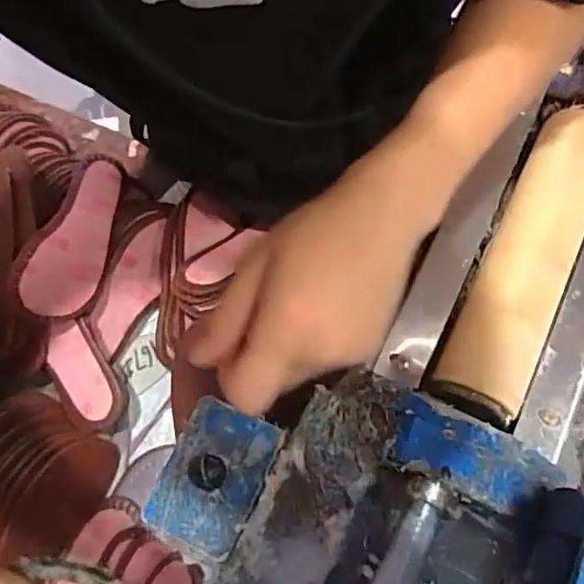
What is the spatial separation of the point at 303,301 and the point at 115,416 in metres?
0.364

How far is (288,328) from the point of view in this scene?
268 mm

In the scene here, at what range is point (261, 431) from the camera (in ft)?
1.183

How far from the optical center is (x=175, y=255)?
2.037 ft

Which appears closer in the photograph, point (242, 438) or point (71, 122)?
point (242, 438)

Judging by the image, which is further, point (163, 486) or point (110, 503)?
point (110, 503)

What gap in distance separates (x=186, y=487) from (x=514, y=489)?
0.629ft

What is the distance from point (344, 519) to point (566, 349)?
0.183 meters

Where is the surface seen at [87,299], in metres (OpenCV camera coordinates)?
(-0.206, 0.008, 0.584)

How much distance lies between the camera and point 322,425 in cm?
36.0

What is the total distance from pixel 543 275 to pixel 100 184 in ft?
1.534

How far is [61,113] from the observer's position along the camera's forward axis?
79.9cm

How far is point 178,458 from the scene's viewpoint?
0.359 metres

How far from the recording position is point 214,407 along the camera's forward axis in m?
0.367

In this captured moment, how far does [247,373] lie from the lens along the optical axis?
0.270 metres

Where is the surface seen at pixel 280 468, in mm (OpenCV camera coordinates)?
(-7, 108, 351)

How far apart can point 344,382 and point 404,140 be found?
0.154 metres

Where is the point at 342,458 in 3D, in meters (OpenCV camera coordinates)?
(0.031, 0.102, 0.352)

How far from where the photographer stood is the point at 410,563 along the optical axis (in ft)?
1.054

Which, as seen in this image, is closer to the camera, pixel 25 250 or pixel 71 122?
pixel 25 250

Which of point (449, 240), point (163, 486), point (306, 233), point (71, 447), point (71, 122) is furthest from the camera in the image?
point (71, 122)

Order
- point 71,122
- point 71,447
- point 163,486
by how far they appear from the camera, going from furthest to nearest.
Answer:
point 71,122, point 71,447, point 163,486

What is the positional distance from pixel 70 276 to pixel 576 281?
0.457 meters
